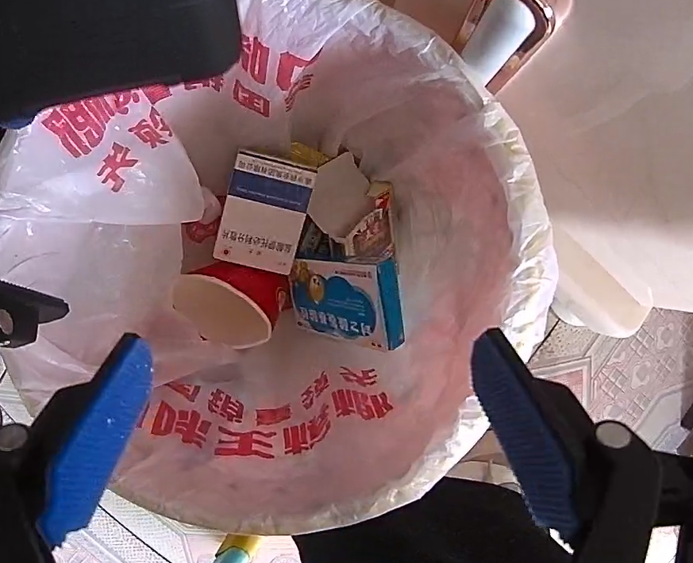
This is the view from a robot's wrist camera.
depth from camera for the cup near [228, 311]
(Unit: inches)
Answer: 13.0 inches from the camera.
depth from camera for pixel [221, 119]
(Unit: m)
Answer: Maybe 0.283 meters.
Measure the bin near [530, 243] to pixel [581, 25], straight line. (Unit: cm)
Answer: Just about 8.6 centimeters.
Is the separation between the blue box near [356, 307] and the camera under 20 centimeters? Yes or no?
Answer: no
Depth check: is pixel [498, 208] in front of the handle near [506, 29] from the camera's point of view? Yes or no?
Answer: no
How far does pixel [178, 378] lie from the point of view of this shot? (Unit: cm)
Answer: Maybe 28.1 centimeters.
